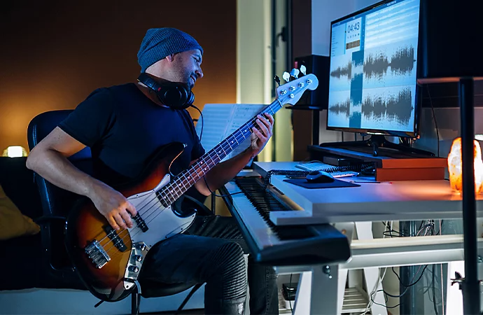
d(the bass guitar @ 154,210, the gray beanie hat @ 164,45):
2.2 feet
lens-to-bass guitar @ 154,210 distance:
8.1 feet
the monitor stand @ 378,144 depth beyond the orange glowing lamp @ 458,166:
1.6 feet
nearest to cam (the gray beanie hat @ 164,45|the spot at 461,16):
the spot at 461,16
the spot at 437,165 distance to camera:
8.2 feet
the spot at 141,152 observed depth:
8.5 feet
